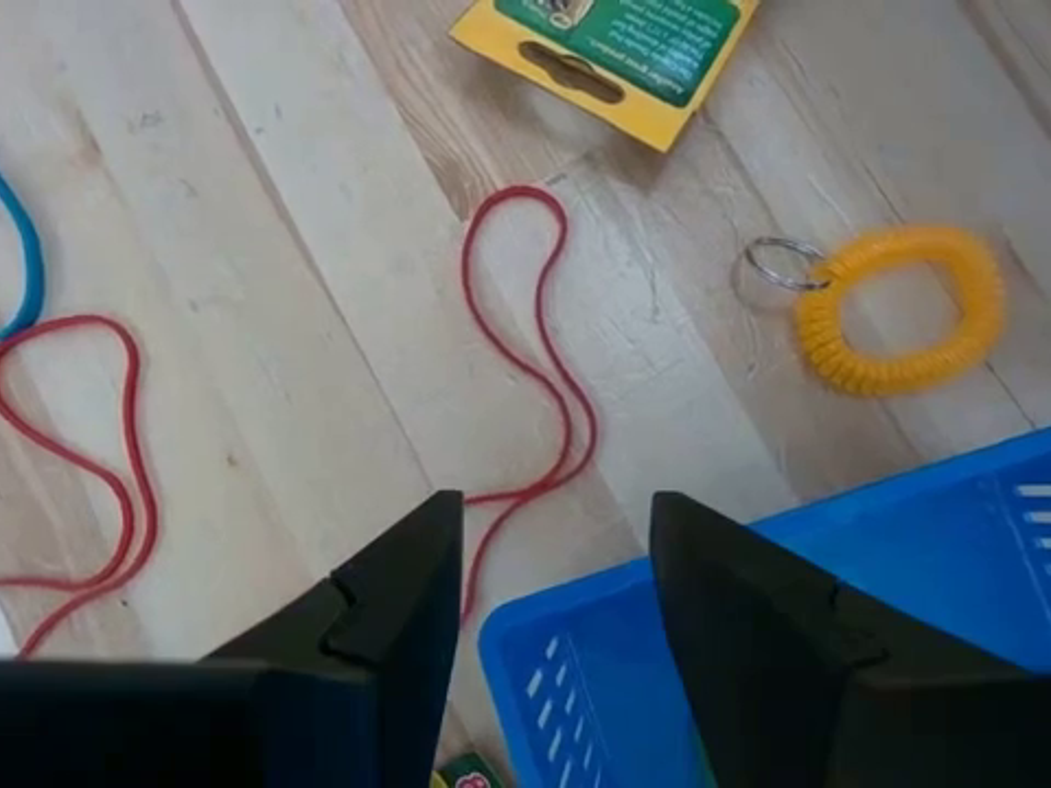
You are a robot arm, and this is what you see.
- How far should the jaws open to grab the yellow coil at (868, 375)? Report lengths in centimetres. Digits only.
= 5.5
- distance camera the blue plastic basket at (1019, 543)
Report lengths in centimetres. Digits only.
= 19.0
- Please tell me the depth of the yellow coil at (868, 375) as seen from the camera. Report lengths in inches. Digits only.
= 7.6
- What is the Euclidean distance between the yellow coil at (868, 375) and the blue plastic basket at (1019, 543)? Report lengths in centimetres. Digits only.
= 6.0
